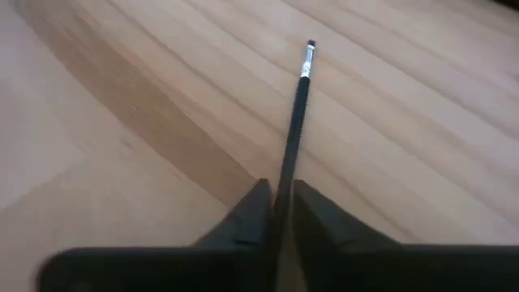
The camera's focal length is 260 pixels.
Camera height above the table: 0.093 m.
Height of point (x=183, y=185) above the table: 0.000 m.
